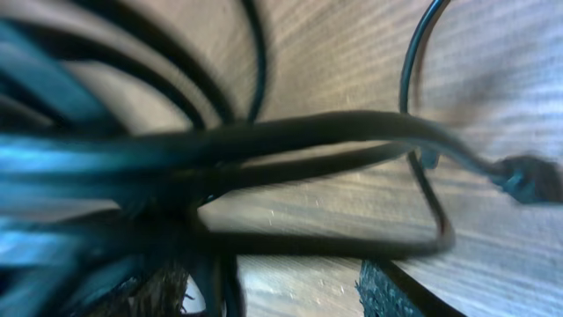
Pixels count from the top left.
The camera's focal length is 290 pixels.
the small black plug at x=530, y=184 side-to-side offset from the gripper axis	Right: 11.7 centimetres
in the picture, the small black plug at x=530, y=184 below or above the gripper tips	Above
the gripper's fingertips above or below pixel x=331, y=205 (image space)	Below
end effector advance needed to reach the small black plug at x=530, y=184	4.3 centimetres
